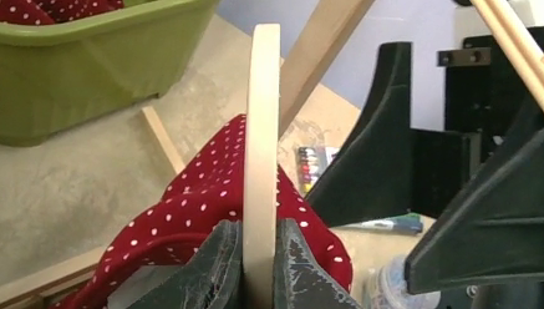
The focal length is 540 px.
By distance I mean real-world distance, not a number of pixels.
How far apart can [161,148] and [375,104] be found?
0.945 feet

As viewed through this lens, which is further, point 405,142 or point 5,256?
point 5,256

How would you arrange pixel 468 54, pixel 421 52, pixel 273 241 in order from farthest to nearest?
pixel 421 52 > pixel 468 54 > pixel 273 241

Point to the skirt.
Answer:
[182,218]

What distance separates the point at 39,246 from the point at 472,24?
0.379m

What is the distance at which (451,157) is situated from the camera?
28.1 centimetres

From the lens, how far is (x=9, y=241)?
1.469 feet

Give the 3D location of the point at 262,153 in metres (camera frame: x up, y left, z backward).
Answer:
(0.000, 0.002, -0.113)

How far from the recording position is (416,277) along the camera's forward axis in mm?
198

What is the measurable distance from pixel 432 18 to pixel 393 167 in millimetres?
396

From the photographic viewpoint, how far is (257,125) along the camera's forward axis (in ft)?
0.377

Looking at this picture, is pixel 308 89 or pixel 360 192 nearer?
pixel 360 192

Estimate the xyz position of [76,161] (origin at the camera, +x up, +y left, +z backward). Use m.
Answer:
(-0.006, 0.185, -0.512)

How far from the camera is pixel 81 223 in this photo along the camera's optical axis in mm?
479

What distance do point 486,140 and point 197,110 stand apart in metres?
0.392

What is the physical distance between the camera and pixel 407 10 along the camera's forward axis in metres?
0.644

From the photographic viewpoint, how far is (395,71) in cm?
29.9

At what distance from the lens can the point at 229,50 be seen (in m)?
0.682
